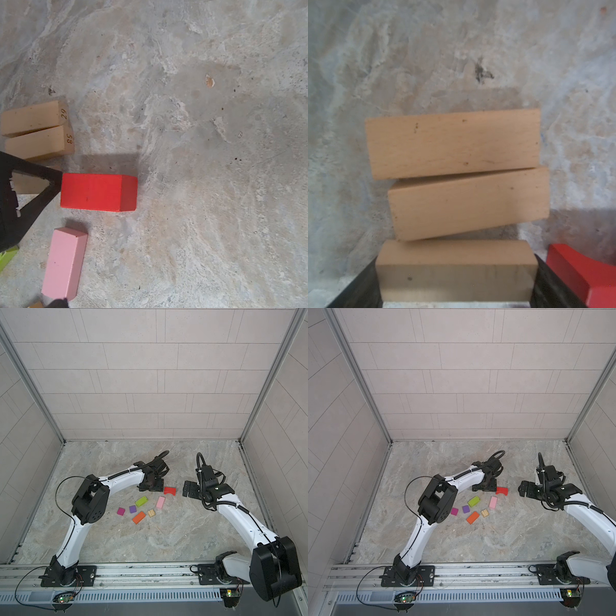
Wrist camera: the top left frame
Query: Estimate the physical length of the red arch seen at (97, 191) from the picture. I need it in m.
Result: 0.067 m
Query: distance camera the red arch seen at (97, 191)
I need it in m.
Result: 0.210 m
